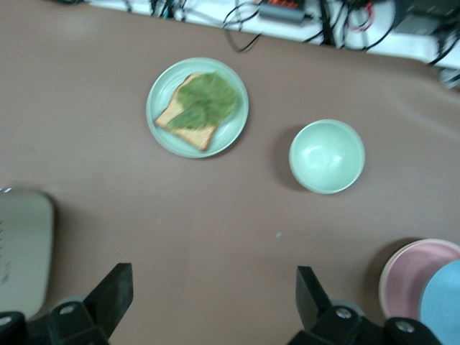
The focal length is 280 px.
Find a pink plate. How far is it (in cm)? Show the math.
Position in the image: (407, 272)
Edge pixels: (385, 316), (437, 239)
Span in pixels = √((437 − 385)² + (316 − 239)²) = 93 px
Real span ≈ 17.4 cm
Distance = focal length × real span / span in pixels = 280 × 17.4 / 93 = 52.4 cm
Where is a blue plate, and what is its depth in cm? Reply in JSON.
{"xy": [440, 305], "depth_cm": 46.3}
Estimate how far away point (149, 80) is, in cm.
58.0
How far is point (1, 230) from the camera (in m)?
0.431
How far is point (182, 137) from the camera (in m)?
0.551
